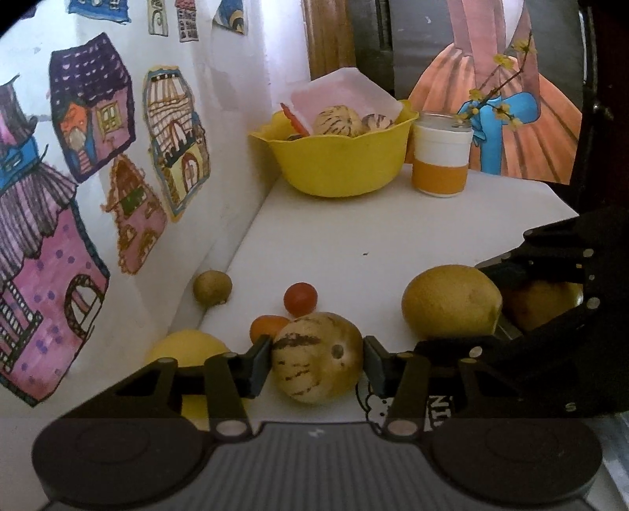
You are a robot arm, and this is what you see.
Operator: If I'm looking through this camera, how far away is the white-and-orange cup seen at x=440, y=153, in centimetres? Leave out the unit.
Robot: 31.9
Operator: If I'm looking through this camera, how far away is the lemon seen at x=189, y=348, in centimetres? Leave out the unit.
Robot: 12.8
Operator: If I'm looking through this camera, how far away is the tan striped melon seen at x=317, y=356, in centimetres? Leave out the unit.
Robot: 13.1
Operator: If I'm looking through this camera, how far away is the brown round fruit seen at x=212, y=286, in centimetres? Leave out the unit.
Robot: 21.1
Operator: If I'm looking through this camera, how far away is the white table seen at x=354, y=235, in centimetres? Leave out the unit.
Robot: 29.5
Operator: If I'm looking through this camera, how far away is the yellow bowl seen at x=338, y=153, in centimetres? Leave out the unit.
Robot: 28.8
